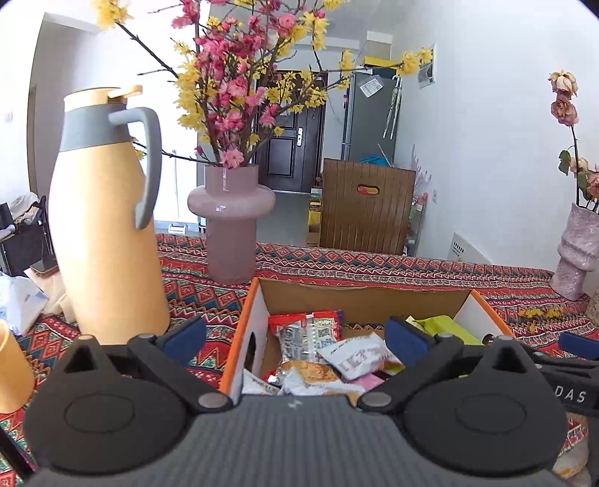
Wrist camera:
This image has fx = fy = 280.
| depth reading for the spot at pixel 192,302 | 410 mm |
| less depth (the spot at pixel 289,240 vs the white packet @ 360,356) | the white packet @ 360,356 |
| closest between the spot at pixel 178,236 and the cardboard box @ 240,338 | the cardboard box @ 240,338 |
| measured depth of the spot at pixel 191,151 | 2497 mm |
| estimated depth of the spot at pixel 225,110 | 323 mm |
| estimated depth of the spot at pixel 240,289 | 464 mm |
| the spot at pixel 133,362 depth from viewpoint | 77 mm |
